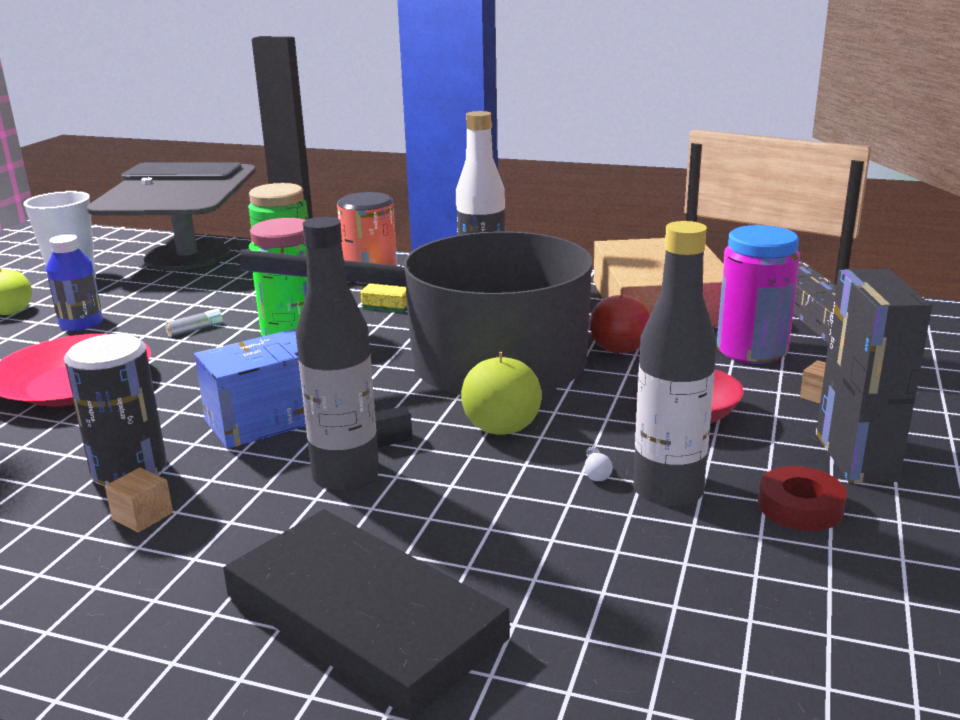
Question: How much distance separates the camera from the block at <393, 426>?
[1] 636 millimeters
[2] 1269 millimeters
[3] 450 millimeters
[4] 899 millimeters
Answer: [4]

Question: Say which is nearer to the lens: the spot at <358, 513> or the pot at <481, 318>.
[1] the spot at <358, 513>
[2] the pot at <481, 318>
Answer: [1]

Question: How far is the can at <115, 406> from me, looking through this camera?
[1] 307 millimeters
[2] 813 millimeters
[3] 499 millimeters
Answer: [2]

